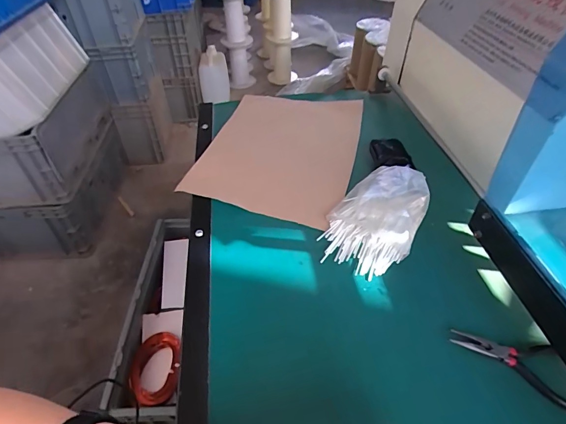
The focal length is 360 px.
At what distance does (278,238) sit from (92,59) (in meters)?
1.393

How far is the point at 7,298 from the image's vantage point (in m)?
1.334

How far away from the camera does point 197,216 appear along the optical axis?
495 mm

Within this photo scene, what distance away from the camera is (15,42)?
103.7 centimetres

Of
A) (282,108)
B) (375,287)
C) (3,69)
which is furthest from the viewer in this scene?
(3,69)

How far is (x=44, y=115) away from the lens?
111.8cm

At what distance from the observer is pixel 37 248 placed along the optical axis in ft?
4.678

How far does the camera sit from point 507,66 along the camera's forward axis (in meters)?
0.495

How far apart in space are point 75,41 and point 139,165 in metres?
0.722

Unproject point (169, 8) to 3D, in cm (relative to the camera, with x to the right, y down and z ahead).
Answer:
(-60.0, -107.1, 186.5)

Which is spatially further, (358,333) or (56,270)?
(56,270)

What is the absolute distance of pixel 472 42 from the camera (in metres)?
0.573

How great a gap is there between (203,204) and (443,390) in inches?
14.43

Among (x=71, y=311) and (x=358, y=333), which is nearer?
(x=358, y=333)

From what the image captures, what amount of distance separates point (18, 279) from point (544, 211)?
1693 millimetres

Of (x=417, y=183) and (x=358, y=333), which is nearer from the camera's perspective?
(x=358, y=333)

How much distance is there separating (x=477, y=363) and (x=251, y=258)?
265mm

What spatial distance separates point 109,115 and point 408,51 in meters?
1.390

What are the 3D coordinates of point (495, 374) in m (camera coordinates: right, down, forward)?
(0.201, 0.155, 0.348)

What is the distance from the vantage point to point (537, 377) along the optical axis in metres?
0.343

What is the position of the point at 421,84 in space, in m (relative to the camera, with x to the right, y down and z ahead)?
(0.275, -0.254, 0.731)

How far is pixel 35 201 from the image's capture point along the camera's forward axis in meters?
1.261

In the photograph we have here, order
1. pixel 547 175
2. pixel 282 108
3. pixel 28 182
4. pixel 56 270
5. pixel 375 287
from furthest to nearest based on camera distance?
1. pixel 56 270
2. pixel 28 182
3. pixel 282 108
4. pixel 547 175
5. pixel 375 287
